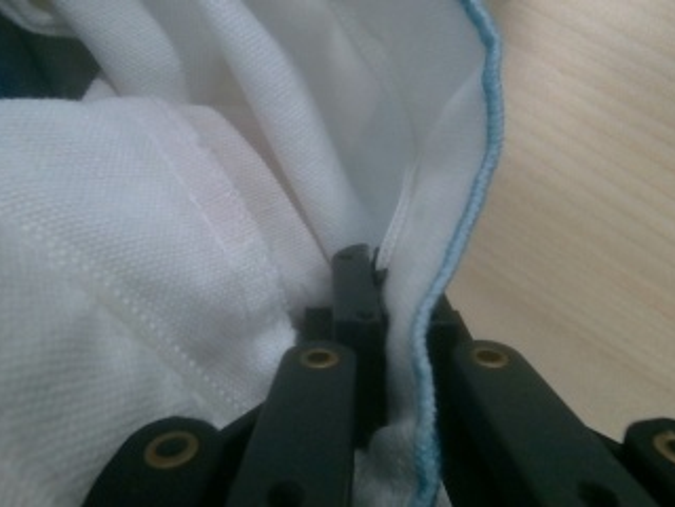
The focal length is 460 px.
**Question:** farther from camera: the point at (287, 110) or the point at (190, 284)? Use a full sentence.
**Answer:** For the point at (287, 110) versus the point at (190, 284), the deeper object is the point at (287, 110).

**Question:** Is the point at (184, 326) less than 6.3 cm from the camera?
**Answer:** no

**Question:** The point at (230, 341) is how far from the camera? Use a full sentence.
**Answer:** Measured from the camera, the point at (230, 341) is 9.5 cm away.

**Question:** Can you tell how far the point at (323, 167) is from the camera? Use a full sentence.
**Answer:** The camera is separated from the point at (323, 167) by 12.3 cm.

